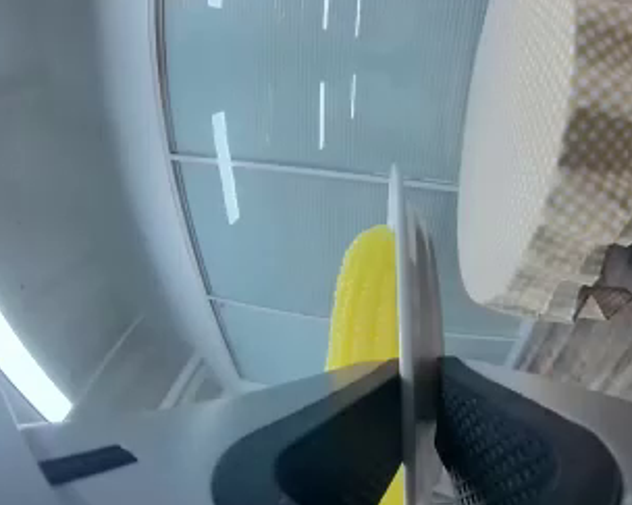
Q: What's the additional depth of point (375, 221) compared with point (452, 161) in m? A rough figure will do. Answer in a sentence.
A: The gap is 0.3 m.
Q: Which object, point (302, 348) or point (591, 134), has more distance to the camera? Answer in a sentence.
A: Point (302, 348) is further.
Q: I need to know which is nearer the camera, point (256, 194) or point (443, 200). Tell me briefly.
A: Point (443, 200), it seems.
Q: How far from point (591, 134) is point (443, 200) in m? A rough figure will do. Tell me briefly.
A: About 1.3 m.
